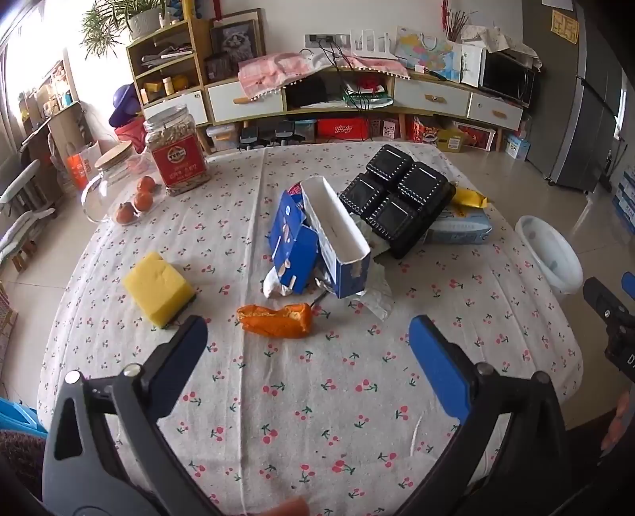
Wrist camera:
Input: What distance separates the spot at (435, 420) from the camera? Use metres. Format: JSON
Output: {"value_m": 0.150}
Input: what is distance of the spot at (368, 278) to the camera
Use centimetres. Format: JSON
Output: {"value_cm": 20.4}
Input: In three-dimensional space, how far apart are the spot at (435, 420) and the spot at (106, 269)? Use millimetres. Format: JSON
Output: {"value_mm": 464}
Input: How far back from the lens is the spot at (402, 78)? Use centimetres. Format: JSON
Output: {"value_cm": 92.1}
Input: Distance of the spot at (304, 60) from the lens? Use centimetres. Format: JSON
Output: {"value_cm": 91.9}
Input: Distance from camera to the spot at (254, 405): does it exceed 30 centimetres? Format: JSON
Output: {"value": false}
